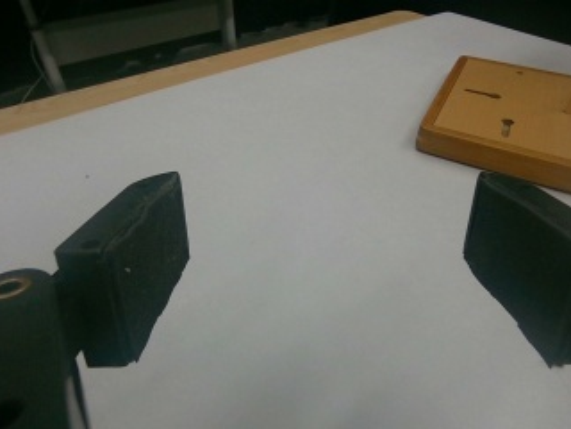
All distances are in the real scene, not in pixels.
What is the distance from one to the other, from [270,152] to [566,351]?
0.801 ft

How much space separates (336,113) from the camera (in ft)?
1.12

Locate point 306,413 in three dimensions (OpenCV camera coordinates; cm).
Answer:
(0.8, 8.0, 15.5)

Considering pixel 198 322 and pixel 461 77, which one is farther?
pixel 461 77

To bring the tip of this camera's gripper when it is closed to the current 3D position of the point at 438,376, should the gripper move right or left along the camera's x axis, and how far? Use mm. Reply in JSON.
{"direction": "right", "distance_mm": 57}

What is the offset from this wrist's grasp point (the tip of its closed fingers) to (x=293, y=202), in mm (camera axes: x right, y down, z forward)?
(-4, -3, 144)

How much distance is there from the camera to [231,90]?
1.225 ft

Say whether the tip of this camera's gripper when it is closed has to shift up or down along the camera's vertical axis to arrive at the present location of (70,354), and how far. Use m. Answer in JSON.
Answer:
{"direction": "down", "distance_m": 0.025}

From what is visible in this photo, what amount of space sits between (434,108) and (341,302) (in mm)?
193

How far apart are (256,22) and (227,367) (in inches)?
81.83

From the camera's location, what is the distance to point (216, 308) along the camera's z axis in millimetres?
193

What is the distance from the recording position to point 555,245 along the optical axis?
71 millimetres

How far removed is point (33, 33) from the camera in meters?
1.34

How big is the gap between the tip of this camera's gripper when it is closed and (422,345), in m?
0.11

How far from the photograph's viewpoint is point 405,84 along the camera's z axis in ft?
1.27

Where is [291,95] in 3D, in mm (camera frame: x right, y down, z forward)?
(6, -112, 366)

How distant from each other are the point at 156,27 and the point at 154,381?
171.6cm

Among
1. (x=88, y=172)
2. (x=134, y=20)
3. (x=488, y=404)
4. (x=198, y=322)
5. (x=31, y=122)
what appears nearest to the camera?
(x=488, y=404)

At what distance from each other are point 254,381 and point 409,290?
0.09 metres

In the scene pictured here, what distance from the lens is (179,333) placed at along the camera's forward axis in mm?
182

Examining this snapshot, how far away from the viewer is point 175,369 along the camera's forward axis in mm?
170

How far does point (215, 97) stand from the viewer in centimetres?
36.3

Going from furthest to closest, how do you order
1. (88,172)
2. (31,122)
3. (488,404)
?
1. (31,122)
2. (88,172)
3. (488,404)

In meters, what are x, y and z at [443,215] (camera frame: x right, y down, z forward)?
(0.101, 0.001, 0.243)

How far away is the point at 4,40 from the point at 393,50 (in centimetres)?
159.6

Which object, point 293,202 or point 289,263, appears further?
point 293,202

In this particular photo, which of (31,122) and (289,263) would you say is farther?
(31,122)
